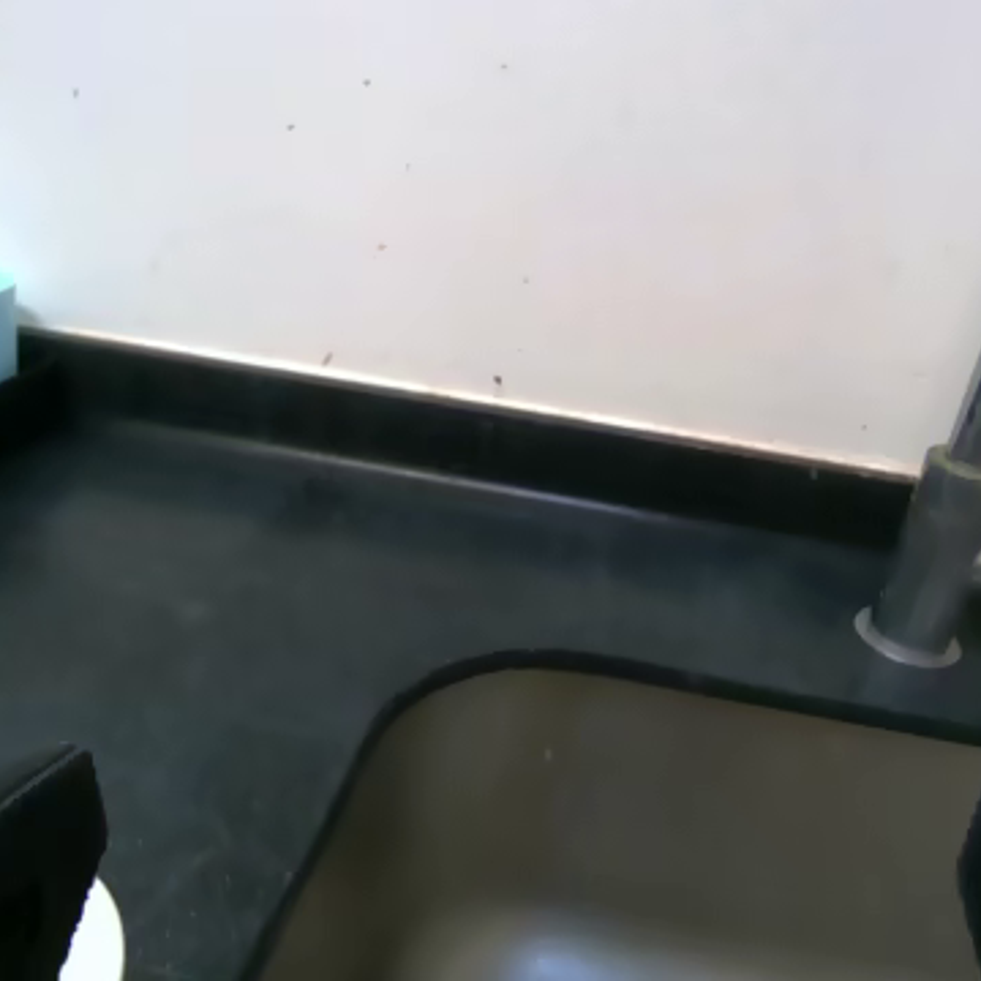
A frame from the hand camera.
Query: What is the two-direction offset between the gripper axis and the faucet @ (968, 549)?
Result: Right by 7.0 in, down by 4.7 in.
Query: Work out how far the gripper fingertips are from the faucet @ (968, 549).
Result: Approximately 13.1 in.
